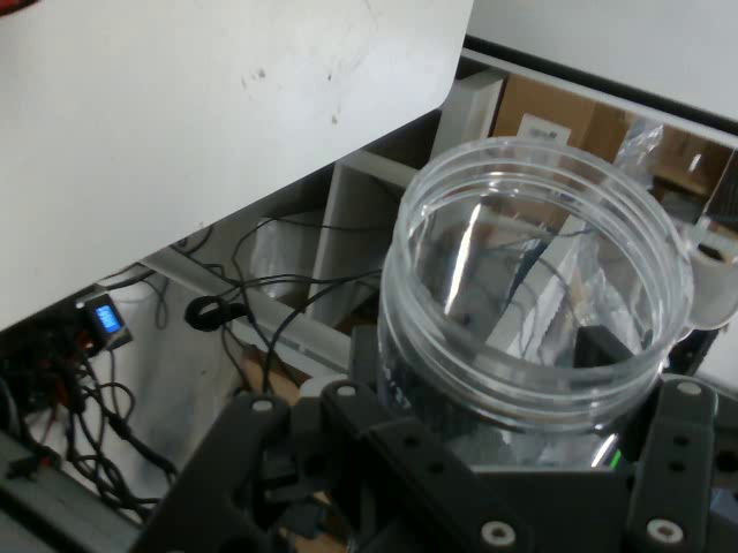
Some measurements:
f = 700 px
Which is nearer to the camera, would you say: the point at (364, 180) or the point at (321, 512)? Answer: The point at (321, 512)
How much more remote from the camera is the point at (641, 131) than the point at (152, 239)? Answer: Approximately 92.1 centimetres
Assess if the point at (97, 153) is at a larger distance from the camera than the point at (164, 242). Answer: No
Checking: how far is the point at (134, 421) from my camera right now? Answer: Approximately 151.5 centimetres
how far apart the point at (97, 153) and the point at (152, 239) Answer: Approximately 8.5 centimetres
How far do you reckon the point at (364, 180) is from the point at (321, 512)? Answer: Approximately 102.8 centimetres
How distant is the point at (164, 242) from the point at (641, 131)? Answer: Approximately 116.5 centimetres
